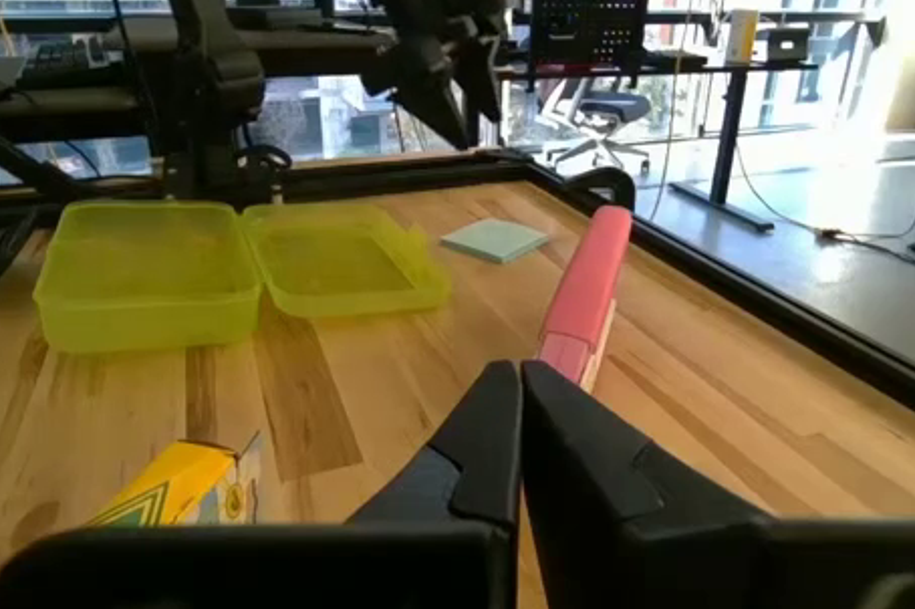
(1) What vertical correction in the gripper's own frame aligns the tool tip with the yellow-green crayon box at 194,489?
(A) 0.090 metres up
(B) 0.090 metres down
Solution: (B)
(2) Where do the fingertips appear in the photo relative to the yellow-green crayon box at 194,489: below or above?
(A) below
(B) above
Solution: (B)
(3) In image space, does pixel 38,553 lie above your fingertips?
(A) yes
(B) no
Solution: (B)
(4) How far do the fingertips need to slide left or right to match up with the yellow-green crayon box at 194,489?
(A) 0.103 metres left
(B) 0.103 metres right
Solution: (A)
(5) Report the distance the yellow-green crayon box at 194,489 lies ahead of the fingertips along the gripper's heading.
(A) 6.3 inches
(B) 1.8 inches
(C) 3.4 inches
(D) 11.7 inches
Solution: (C)
